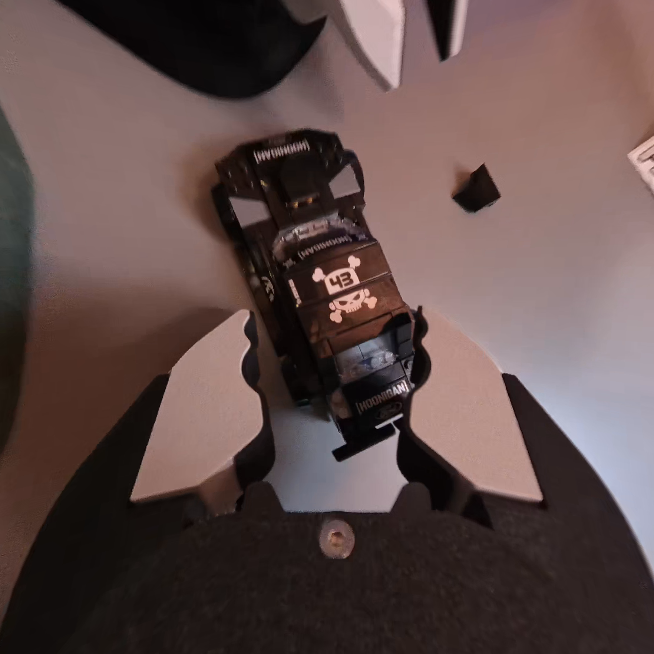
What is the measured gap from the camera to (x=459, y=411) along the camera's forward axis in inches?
2.99

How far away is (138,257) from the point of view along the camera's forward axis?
0.163m

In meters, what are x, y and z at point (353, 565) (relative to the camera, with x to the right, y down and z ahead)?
(0.004, 0.037, 0.046)

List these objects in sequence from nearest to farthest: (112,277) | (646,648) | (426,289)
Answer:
(646,648), (112,277), (426,289)

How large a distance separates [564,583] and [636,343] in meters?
0.244

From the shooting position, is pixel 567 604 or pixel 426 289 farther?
pixel 426 289

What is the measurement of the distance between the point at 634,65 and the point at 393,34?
27.4 centimetres

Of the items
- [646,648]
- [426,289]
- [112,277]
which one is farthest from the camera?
[426,289]

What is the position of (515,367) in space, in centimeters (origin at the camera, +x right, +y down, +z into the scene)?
(12.3, 2.6, 18.9)

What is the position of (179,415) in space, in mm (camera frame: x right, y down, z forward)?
(-37, 23, 77)

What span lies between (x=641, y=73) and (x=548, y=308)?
22.0 centimetres

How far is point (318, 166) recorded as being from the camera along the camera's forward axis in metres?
0.149

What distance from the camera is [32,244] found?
15.7 centimetres

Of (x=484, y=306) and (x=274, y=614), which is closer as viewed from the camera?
(x=274, y=614)

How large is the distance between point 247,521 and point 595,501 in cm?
6.6

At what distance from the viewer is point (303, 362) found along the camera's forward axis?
14.2 centimetres

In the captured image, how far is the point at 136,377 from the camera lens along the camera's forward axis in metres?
0.157

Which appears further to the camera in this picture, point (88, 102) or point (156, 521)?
point (88, 102)

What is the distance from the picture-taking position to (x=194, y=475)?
0.064 m

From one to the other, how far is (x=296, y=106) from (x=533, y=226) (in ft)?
0.576

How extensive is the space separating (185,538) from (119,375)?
134mm

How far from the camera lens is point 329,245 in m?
0.139

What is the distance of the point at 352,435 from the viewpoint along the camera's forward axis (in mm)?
142
